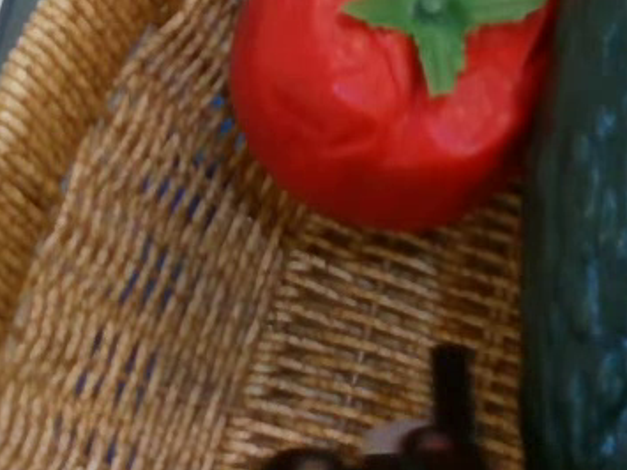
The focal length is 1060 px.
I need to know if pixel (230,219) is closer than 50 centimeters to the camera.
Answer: Yes
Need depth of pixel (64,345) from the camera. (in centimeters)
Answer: About 23.0 centimeters
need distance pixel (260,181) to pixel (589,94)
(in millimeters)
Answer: About 100 millimeters
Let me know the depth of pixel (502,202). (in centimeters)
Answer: About 25.1 centimeters
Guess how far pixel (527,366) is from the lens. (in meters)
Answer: About 0.182 meters
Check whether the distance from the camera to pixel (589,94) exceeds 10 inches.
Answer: No
